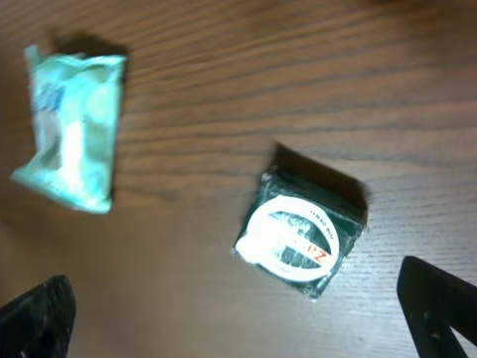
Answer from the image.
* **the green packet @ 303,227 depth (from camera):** 19 centimeters
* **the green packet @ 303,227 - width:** 6 centimeters
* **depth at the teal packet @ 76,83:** 21 centimeters
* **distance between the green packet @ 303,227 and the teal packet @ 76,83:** 17 centimeters
